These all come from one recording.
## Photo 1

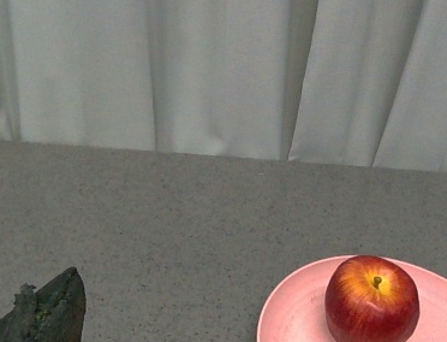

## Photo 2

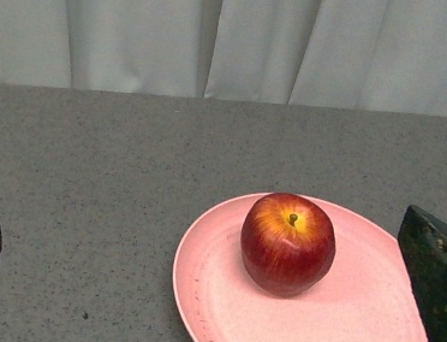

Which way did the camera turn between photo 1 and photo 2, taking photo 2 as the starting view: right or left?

left

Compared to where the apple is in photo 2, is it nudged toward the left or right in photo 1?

right

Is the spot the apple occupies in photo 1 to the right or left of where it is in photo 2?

right

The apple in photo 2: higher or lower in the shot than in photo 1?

higher

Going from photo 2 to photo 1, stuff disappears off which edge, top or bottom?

bottom

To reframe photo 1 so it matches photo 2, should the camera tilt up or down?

down

